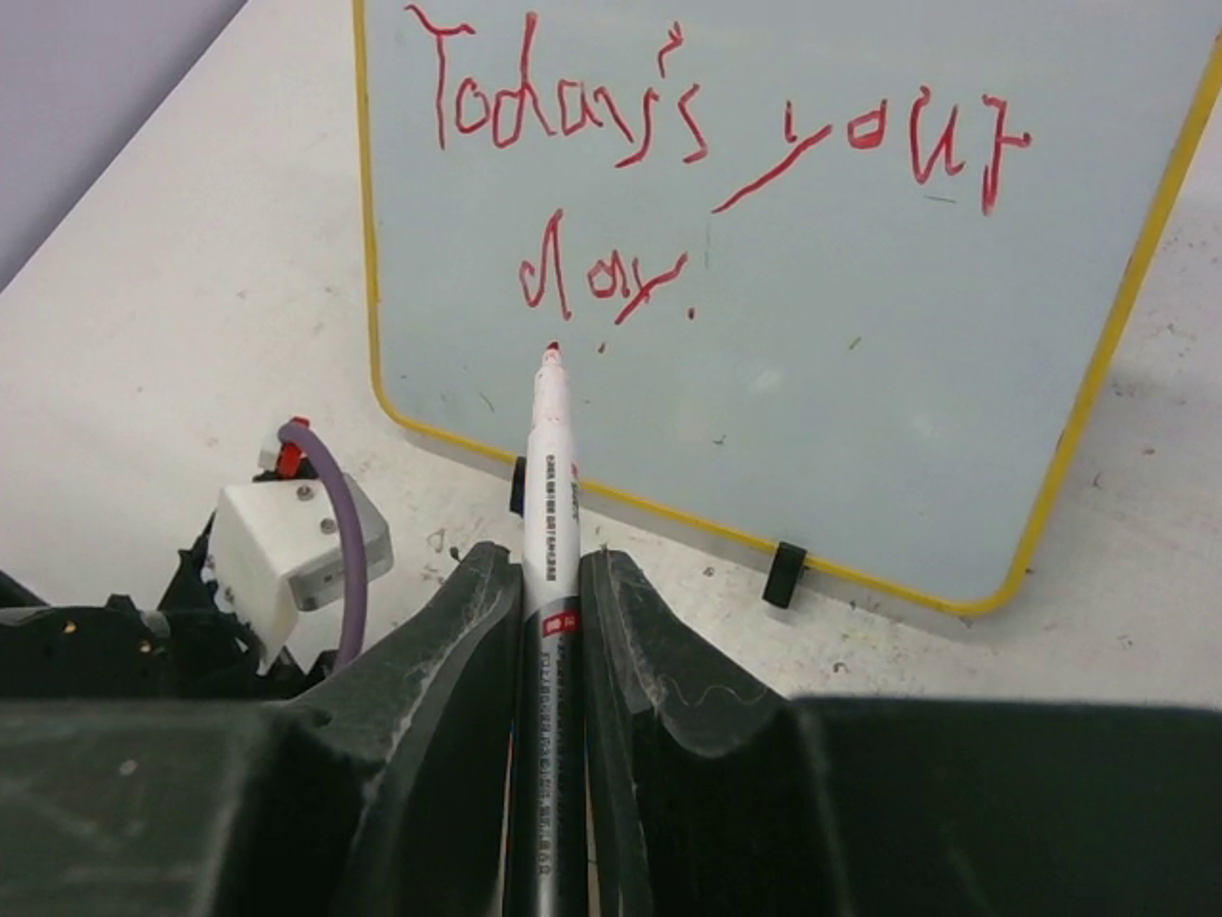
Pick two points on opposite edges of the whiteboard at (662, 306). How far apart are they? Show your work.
True size ≈ 35.6 cm
Endpoints: (369, 306), (1131, 306)
Apparent size = 1131 - 369 = 762 px
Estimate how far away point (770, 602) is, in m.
0.412
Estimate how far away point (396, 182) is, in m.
0.424
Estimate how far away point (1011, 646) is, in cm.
37.7
